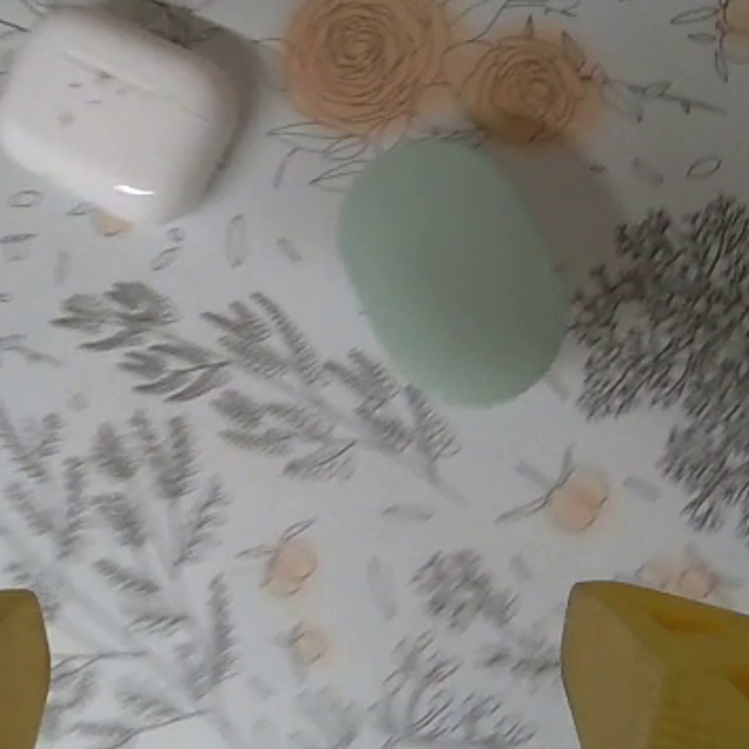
- Describe the move, relative to the hand, that would put the fingertips at the pale charging case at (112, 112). Reply in plain English.
- From the current fingertip position, the pale charging case is reached by moving 1.7 inches left, 1.2 inches up and 5.1 inches forward.
